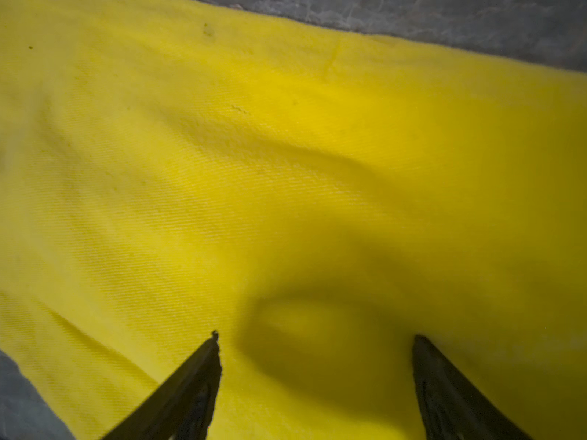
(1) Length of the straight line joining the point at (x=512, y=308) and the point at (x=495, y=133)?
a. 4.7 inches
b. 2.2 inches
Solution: b. 2.2 inches
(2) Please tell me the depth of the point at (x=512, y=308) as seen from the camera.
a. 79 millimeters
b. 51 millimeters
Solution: a. 79 millimeters
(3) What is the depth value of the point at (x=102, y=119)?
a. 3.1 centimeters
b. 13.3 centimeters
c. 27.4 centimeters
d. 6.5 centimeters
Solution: b. 13.3 centimeters
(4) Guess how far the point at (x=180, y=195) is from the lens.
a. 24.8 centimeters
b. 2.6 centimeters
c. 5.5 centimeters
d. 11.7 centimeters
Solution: d. 11.7 centimeters
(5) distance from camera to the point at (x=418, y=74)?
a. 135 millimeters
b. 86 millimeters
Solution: b. 86 millimeters
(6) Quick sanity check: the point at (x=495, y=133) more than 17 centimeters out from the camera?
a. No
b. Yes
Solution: a. No
